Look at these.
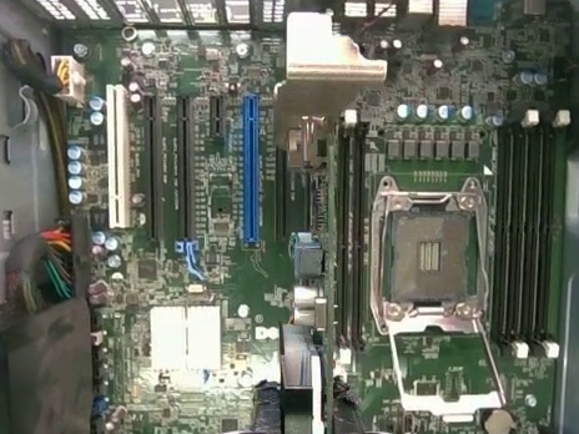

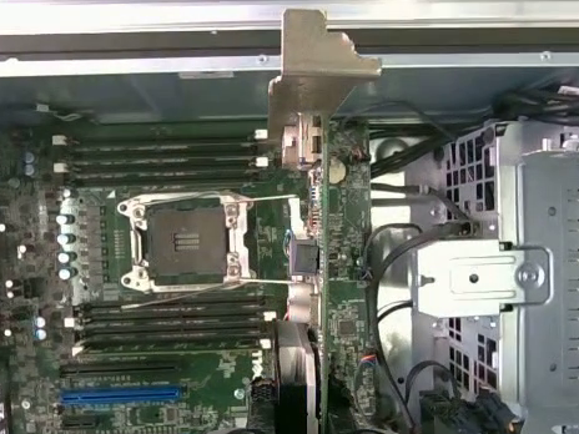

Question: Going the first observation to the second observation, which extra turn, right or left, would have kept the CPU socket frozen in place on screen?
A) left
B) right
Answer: A

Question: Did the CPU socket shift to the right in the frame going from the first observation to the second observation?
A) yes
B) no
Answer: B

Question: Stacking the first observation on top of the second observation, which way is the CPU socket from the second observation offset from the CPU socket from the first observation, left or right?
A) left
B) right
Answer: A

